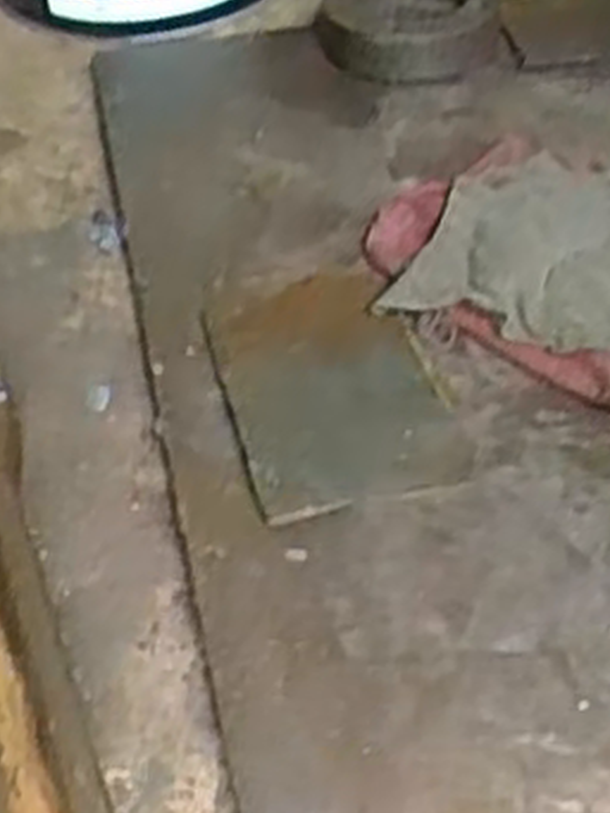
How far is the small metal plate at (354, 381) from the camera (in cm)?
47.9
